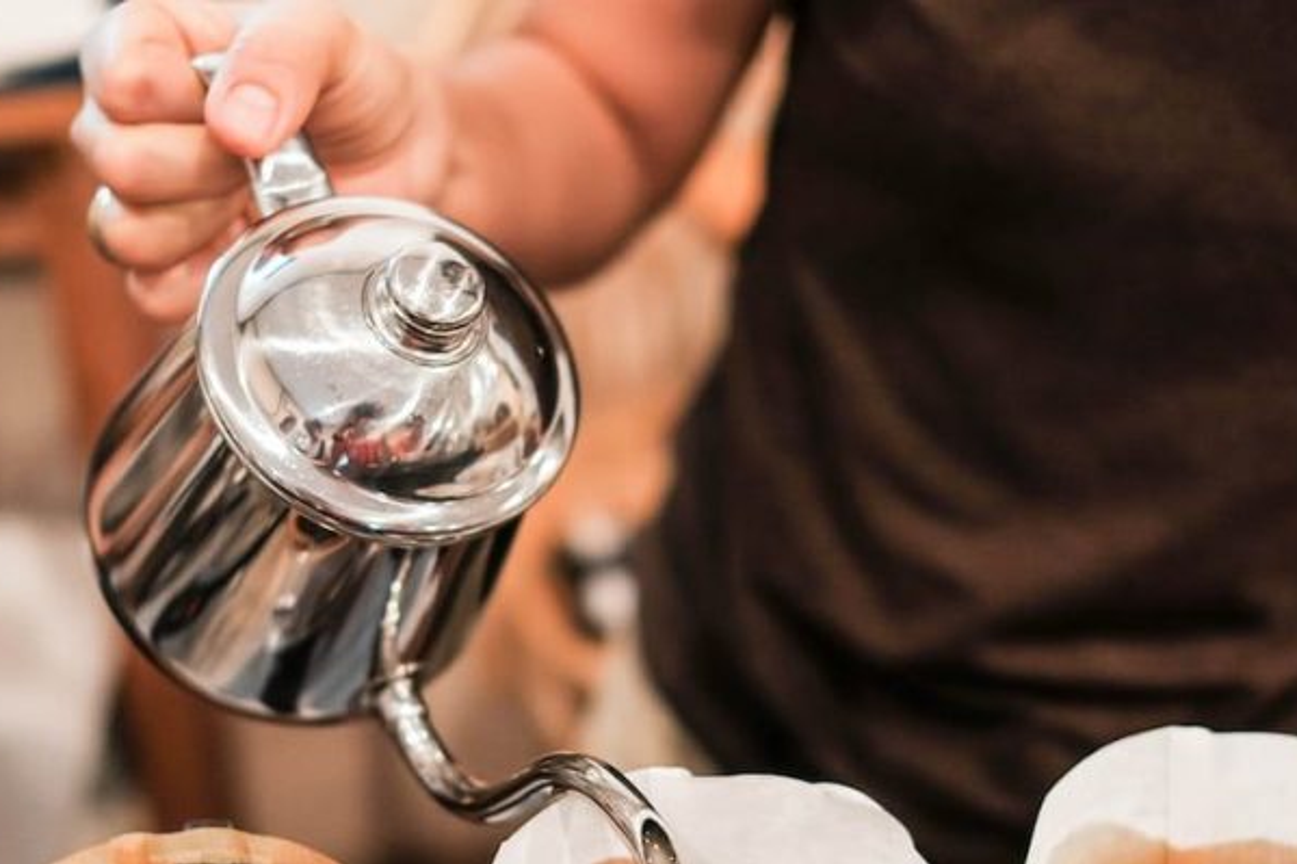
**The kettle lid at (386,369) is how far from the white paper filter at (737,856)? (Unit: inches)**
Straight line: 5.5 inches.

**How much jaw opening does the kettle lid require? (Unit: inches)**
It measures about 3.6 inches.

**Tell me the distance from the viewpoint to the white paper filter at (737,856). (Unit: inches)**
I'd estimate 21.7 inches.

